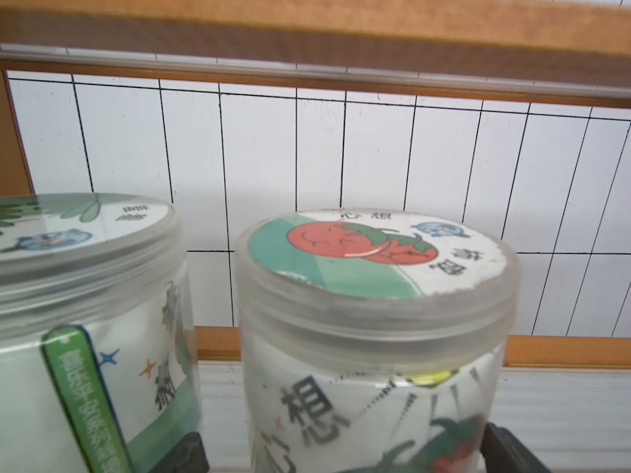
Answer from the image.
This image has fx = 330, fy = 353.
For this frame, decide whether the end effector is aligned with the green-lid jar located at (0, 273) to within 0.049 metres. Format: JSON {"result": false}
